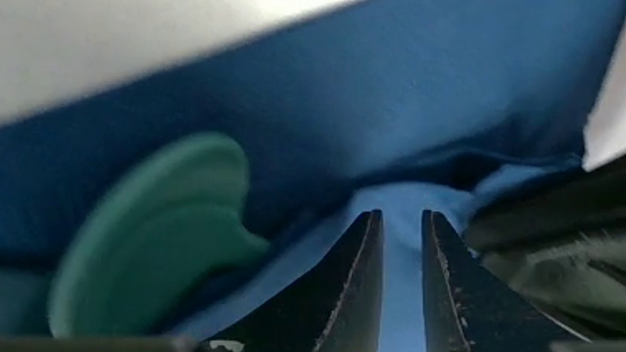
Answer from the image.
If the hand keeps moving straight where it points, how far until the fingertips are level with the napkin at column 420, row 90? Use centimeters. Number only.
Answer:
2.8
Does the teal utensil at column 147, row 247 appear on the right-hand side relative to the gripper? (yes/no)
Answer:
No
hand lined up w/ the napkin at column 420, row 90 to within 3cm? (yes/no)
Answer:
Yes
